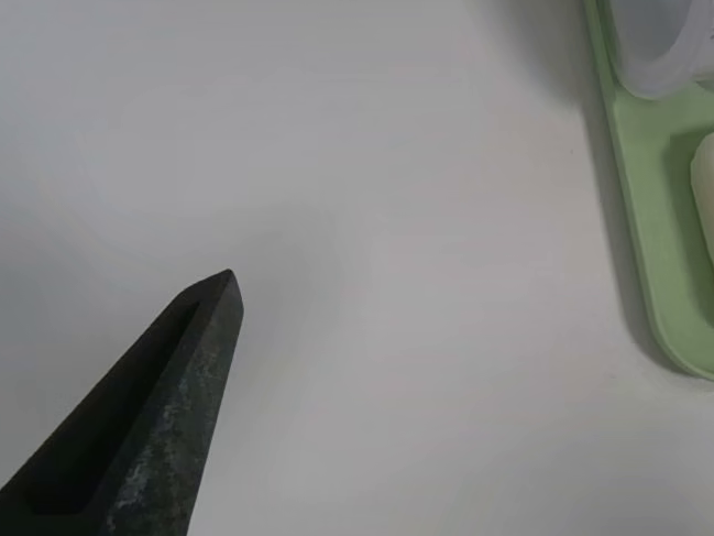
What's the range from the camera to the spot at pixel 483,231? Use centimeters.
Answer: 29.9
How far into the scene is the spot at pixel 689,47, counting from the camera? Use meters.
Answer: 0.238
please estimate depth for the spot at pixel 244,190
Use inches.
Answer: 12.0
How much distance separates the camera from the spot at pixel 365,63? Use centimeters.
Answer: 31.2
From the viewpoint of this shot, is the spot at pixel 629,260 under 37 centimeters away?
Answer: Yes.
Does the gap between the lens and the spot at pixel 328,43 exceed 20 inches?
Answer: No.
